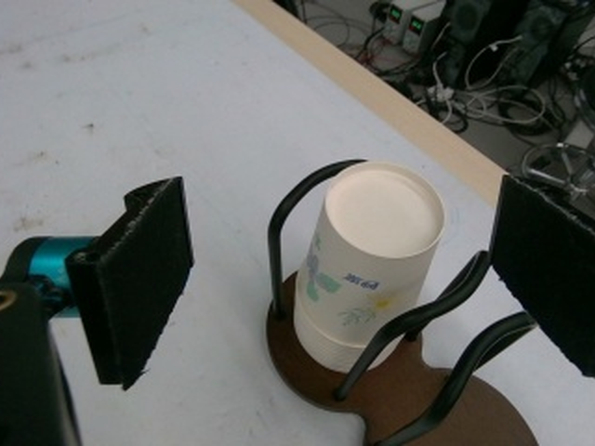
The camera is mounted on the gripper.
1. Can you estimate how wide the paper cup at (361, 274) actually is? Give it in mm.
53 mm
